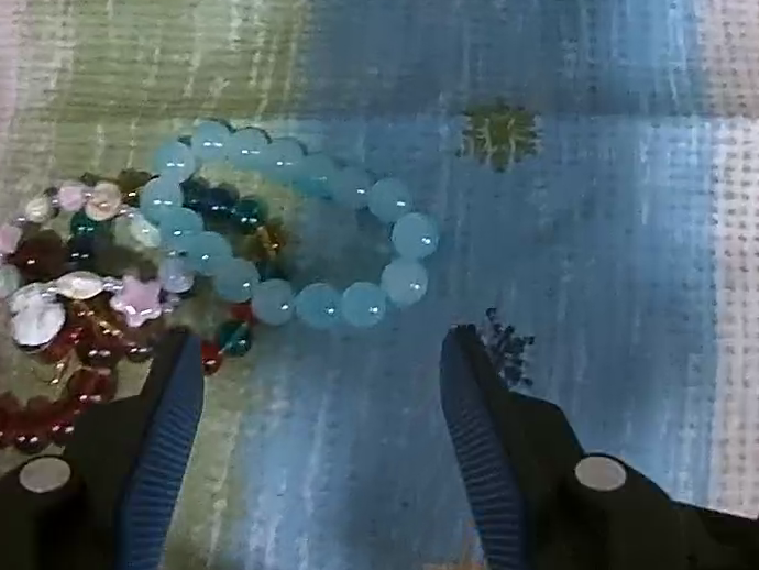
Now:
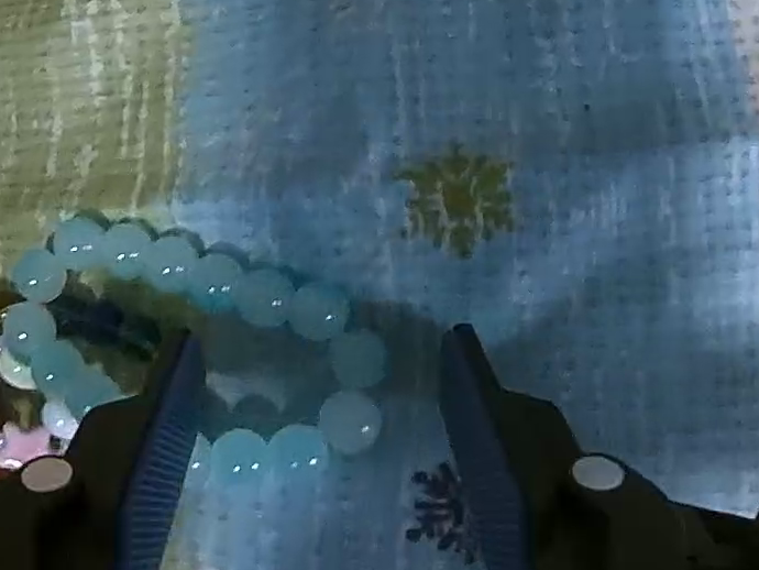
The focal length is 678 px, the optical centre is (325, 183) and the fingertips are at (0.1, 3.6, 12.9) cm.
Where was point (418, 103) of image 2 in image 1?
[477, 73]
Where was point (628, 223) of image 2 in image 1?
[617, 164]
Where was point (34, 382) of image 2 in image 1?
[161, 240]
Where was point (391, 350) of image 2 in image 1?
[440, 231]
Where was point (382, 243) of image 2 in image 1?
[442, 157]
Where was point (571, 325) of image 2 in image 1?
[572, 228]
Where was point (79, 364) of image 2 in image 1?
[199, 230]
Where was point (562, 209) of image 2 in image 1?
[572, 147]
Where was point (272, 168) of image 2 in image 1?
[368, 104]
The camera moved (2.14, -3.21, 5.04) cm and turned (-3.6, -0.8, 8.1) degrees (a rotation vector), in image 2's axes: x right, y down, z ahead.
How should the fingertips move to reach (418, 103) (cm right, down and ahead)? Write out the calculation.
Match in image 1: (477, 73)
Lens distortion: small
Corrected for the turn = (477, 73) rotated by (3.6, 0.8, -8.1) degrees = (469, 7)
Parallax in y = 7 - 103 = -96 px
Pixels from centre = 7 - 183 = -176 px
Depth = (focal length · move down - pixels from centre · move ahead) / parallax = (678 · (-3.21) - (-176) · 5.04) / (-96) = (-2176.38 - (-887.04)) / (-96) = -1289.34 / (-96) = 13.4 cm
Right of the camera = (x - centre x) · depth / focal length = (418 - 325) · 13.4 / 678 = 1.8 cm
Down from the camera = (y - centre y) · depth / focal length = (103 - 183) · 13.4 / 678 = -1.6 cm
From the fingertips = (right, down, depth) - fingertips = (1.8, -1.6, 13.4) - (0.1, 3.6, 12.9) = (1.7, -5.2, 0.5) cm
Is that point where the fingertips would close? no
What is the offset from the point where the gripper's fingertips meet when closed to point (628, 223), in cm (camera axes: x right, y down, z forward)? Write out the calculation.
Match in image 1: (617, 164)
Lens distortion: large, but it mostly cancels out here
Corrected for the turn = (617, 164) rotated by (3.6, 0.8, -8.1) degrees = (621, 79)
Parallax in y = 79 - 223 = -144 px
Pixels from centre = 79 - 183 = -104 px
Depth = (focal length · move down - pixels from centre · move ahead) / parallax = (678 · (-3.21) - (-104) · 5.04) / (-144) = (-2176.38 - (-524.16)) / (-144) = -1652.22 / (-144) = 11.5 cm
Right of the camera ≈ 5.5 cm
Down from the camera ≈ 0.7 cm
From the fingertips = (right, down, depth) - fingertips = (5.5, 0.7, 11.5) - (0.1, 3.6, 12.9) = (5.4, -2.9, -1.4) cm
Is that point where the fingertips would close? no
